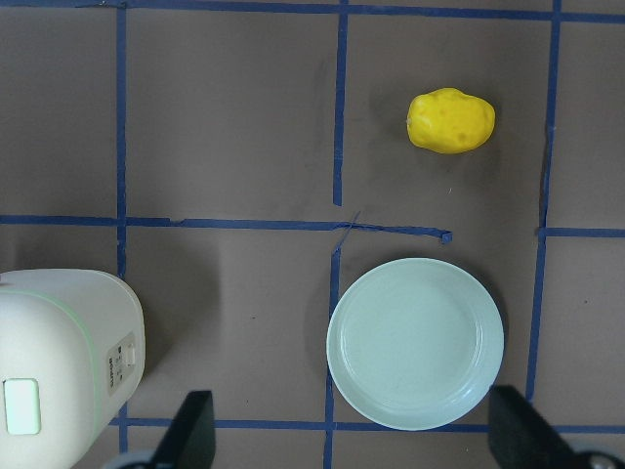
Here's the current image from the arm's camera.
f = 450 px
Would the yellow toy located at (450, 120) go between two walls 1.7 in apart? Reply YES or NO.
NO.

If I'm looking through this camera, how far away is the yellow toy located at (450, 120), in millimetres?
Looking through the camera, the yellow toy located at (450, 120) is about 451 mm away.

